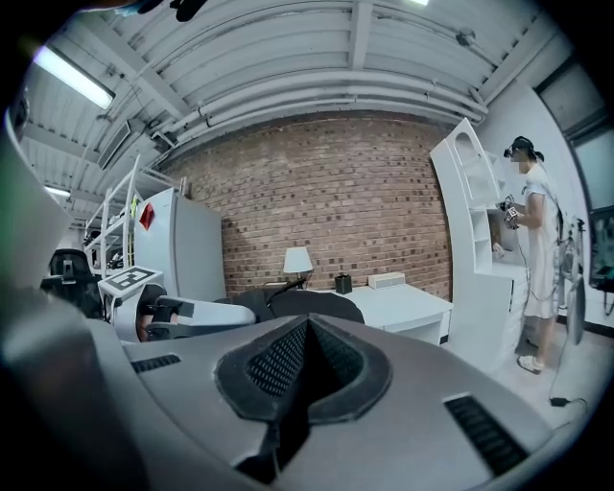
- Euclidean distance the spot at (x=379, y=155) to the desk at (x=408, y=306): 130 centimetres
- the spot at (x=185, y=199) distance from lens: 81 centimetres
